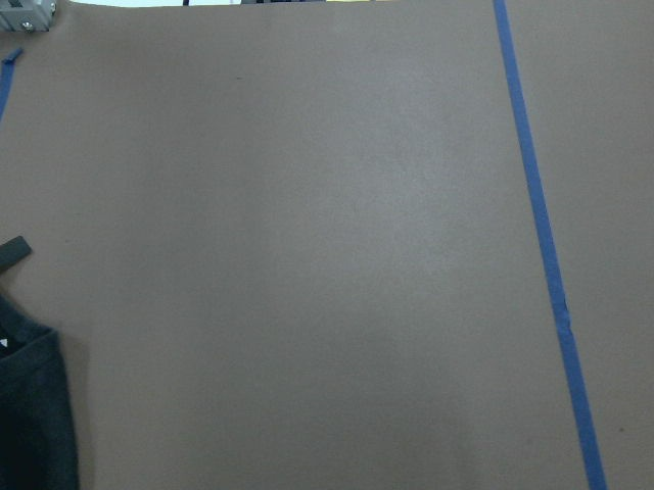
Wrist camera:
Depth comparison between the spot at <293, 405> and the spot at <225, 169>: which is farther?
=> the spot at <225, 169>
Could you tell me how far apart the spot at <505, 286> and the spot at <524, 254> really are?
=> around 27 mm
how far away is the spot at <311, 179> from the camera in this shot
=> around 339 mm
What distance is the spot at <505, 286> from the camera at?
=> around 308 mm
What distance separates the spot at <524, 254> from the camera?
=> around 316 mm
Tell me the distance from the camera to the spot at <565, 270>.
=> around 312 mm
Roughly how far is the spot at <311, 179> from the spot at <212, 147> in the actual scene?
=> around 78 mm
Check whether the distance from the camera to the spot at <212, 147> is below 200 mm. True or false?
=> false
